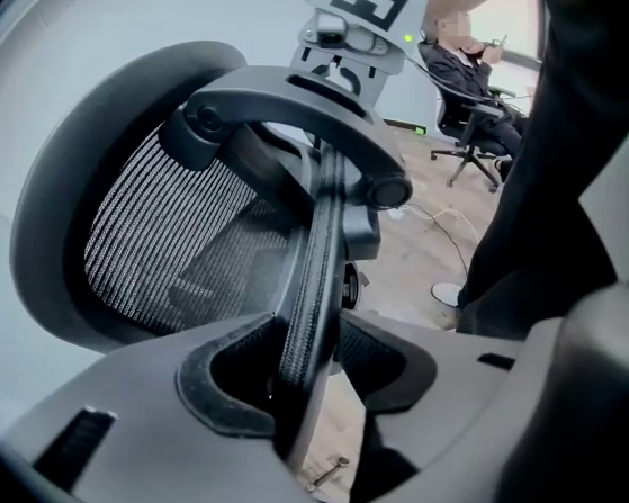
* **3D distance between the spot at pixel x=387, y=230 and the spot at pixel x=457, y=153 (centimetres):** 88.4
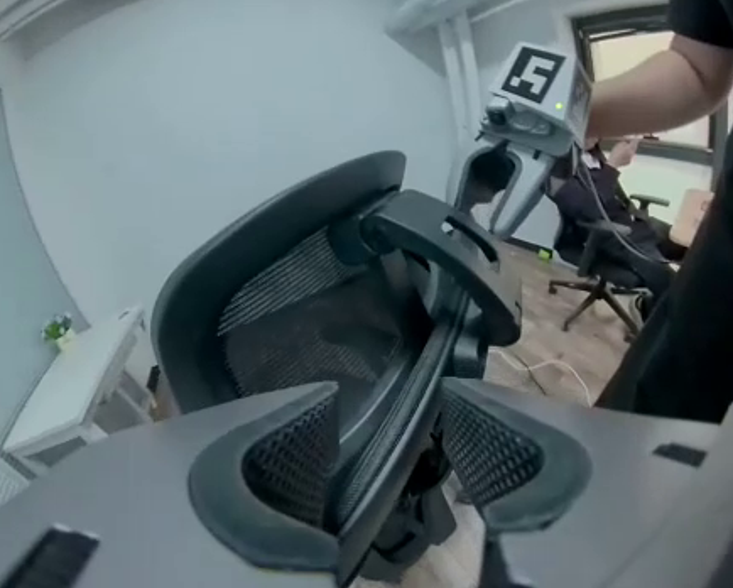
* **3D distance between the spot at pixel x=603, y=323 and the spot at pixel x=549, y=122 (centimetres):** 169.3
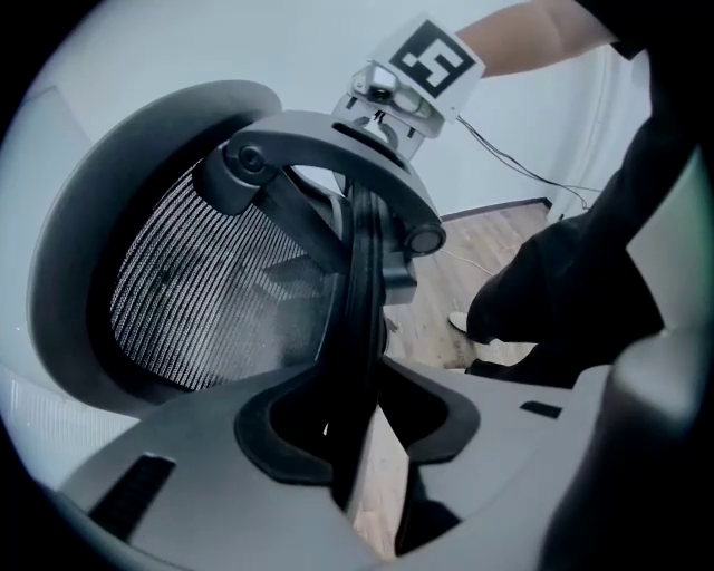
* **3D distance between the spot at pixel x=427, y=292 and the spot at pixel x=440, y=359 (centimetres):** 48.8
